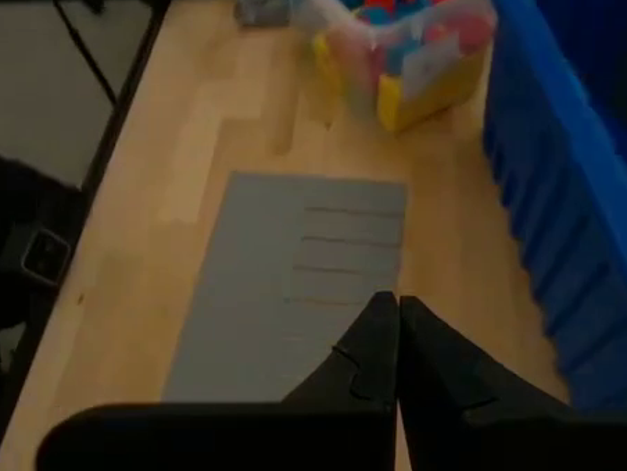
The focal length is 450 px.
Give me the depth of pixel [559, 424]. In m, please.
Pixel [559, 424] sits about 0.04 meters away.

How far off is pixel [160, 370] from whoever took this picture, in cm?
I'd estimate 39 centimeters.

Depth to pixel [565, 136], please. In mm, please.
Looks like 219 millimeters.

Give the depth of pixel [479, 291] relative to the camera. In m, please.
The depth is 0.38 meters.

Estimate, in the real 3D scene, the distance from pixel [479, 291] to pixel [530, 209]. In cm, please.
Around 9 centimeters.

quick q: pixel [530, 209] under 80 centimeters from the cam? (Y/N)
Y

